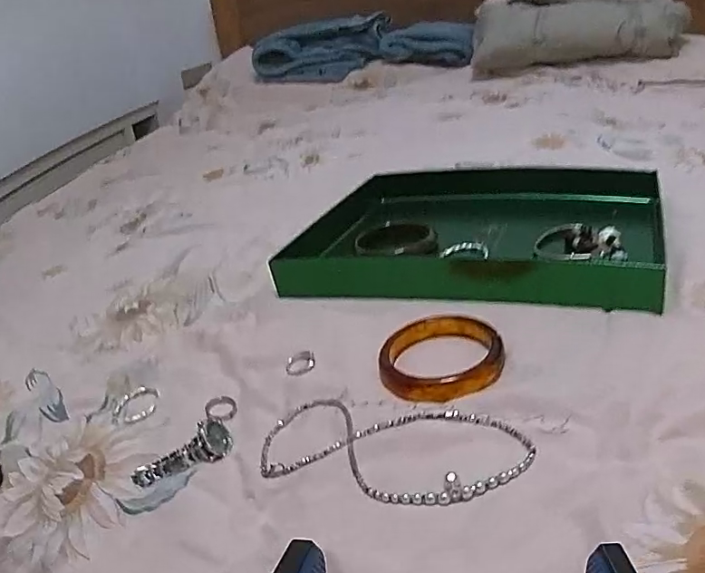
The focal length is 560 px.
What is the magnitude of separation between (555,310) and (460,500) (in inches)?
6.62

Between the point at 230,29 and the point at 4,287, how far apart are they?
1643 mm

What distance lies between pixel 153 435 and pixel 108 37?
7.711 ft

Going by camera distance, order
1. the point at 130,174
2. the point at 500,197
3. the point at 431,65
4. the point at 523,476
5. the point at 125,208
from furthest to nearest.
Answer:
the point at 431,65 → the point at 130,174 → the point at 125,208 → the point at 500,197 → the point at 523,476

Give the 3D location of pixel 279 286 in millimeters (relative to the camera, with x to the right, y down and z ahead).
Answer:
(-60, -2, 458)

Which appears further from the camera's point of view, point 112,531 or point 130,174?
point 130,174

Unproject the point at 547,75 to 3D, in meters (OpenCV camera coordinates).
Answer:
(0.442, -0.531, 1.238)

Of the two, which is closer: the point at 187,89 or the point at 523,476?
the point at 523,476

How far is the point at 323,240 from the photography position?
0.526 m

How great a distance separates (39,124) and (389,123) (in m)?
1.578

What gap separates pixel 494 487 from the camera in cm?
23.7

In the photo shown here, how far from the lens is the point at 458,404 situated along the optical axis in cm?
29.4

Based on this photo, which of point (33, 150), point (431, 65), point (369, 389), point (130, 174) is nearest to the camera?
point (369, 389)

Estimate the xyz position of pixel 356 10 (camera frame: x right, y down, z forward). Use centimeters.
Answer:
(-2.7, -99.9, 184.5)

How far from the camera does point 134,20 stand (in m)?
2.223

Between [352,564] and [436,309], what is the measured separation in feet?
0.677

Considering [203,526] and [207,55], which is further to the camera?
[207,55]

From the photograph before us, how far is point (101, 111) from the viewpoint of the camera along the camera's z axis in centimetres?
214.2

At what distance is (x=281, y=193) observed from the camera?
0.742m

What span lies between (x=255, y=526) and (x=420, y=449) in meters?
0.092

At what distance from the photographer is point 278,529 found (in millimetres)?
249

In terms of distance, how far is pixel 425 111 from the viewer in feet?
3.540

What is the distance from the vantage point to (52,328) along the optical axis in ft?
1.799
